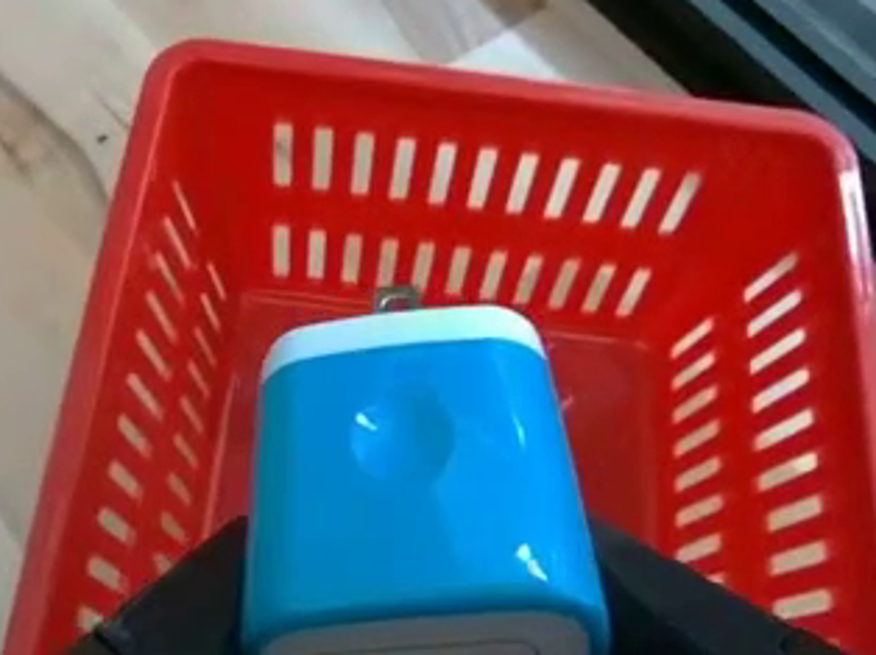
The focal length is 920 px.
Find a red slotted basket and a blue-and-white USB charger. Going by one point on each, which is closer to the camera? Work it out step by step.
Red slotted basket: at (517, 221), depth ≈ 16.6 cm
Blue-and-white USB charger: at (417, 542), depth ≈ 8.0 cm
Comparison: 8.0 < 16.6
Closer: blue-and-white USB charger
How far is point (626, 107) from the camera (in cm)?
14.5
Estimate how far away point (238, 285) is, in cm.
18.3
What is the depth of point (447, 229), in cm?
16.9
